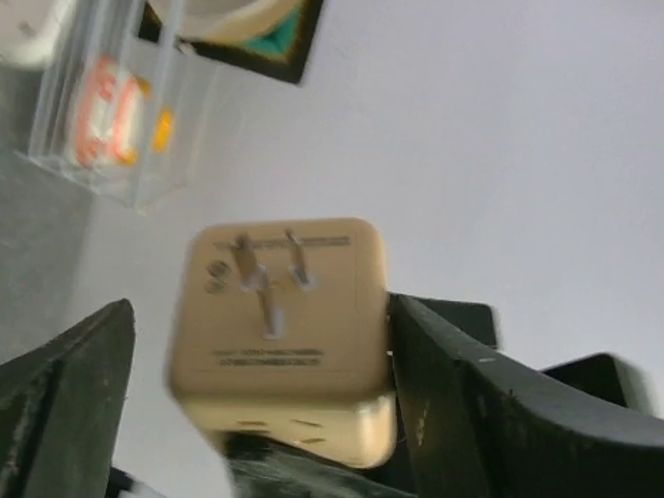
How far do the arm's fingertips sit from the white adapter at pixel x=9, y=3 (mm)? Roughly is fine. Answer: 221
